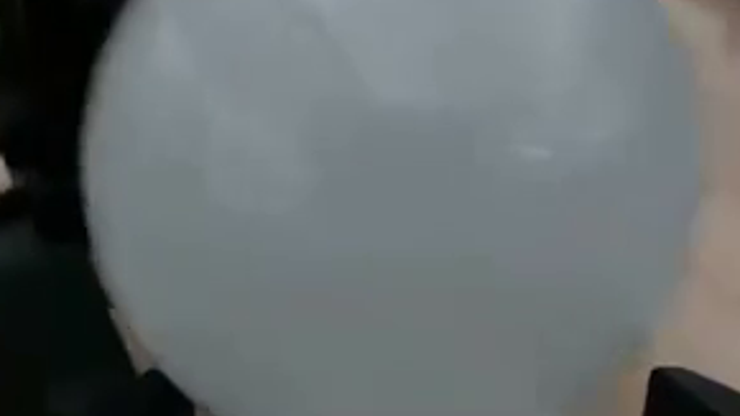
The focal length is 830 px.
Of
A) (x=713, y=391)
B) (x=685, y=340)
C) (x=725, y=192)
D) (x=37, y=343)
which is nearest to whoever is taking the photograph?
(x=713, y=391)

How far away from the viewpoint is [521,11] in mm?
71

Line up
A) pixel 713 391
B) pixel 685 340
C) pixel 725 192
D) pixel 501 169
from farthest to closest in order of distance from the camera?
pixel 725 192
pixel 685 340
pixel 713 391
pixel 501 169

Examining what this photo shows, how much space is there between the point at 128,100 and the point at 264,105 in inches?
0.51

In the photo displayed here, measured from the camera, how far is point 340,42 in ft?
0.228

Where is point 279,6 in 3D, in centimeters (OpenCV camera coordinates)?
(-0.8, -1.7, 7.1)

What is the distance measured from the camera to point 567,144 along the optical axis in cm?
7.0

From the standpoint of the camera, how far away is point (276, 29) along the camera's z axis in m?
0.070

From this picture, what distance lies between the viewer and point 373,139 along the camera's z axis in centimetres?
6.8

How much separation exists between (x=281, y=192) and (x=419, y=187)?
0.011 metres

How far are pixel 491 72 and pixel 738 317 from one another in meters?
0.224

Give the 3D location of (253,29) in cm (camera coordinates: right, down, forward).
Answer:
(-1.0, -1.5, 7.0)

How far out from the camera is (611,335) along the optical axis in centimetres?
7.3

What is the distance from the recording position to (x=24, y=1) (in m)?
0.121

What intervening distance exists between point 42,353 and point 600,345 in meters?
0.096

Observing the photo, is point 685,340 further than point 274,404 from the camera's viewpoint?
Yes

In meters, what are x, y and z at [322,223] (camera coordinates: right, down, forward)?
(-0.004, 0.001, 0.069)

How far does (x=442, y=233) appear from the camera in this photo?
0.069 meters

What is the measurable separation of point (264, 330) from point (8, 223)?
0.086 metres

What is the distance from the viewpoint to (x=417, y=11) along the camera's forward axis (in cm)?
7.0

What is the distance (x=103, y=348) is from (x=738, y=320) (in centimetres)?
20.3

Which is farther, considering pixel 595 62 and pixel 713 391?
pixel 713 391

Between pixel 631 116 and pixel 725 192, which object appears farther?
pixel 725 192
